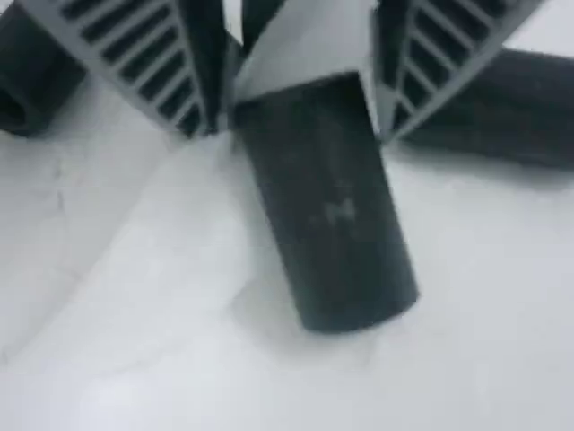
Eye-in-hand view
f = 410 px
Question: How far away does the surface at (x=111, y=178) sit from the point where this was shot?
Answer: 149 mm.

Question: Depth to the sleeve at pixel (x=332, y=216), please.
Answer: 107 mm, roughly.

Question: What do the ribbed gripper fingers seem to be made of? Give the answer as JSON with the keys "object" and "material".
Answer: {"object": "ribbed gripper fingers", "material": "plastic or a flexible rubber-like material"}

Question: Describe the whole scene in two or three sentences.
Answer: Several dark, tube-like pieces lie on a white surface, seen from a camera above a gripper. Two ribbed gripper fingers reach in from the top, with one of the dark pieces between their tips. The picture is somewhat blurry.

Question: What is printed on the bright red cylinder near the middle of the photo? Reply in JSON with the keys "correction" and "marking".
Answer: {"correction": "The cylinder near the middle is black or dark grey, not bright red.", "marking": "a small, faint, lighter mark that looks like an H or N"}

